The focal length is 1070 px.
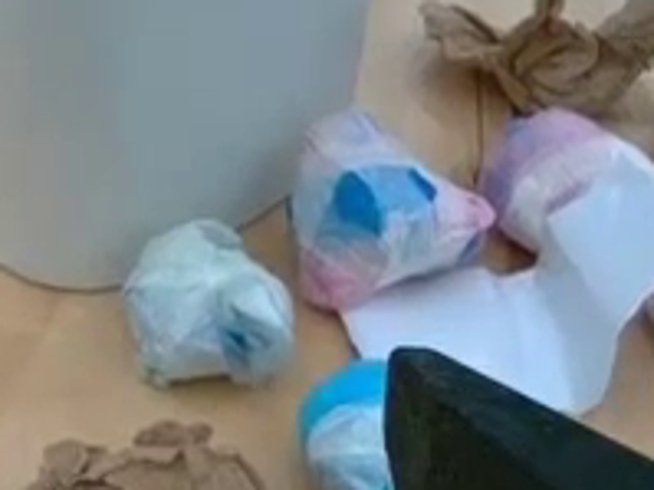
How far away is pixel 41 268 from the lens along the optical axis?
12.18 inches

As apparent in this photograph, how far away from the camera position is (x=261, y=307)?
274 millimetres

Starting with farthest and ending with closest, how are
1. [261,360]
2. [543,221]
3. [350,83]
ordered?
1. [350,83]
2. [543,221]
3. [261,360]

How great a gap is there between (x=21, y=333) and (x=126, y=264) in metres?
0.037

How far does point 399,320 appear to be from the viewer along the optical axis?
310mm

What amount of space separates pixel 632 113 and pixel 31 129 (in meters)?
0.222

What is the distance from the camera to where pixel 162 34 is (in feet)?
0.889

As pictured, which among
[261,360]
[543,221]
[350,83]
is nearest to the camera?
[261,360]

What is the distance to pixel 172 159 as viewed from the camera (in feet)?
0.983

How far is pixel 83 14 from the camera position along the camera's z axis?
250 millimetres

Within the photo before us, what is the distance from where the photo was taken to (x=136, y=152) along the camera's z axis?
287 millimetres

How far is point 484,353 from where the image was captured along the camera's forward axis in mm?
302

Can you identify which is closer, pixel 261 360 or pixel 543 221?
pixel 261 360

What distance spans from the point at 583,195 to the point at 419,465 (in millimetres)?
230

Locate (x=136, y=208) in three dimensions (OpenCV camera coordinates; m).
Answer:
(-0.055, -0.010, 0.301)

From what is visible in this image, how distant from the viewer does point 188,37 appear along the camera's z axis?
0.279 metres

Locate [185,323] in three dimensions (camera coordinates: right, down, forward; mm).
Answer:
(-37, 20, 275)

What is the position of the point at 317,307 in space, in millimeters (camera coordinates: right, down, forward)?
(-4, 18, 317)

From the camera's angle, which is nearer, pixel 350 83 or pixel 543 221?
pixel 543 221

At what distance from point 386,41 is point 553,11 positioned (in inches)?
2.88

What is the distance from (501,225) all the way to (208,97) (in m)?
0.101

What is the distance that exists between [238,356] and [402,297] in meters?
0.062
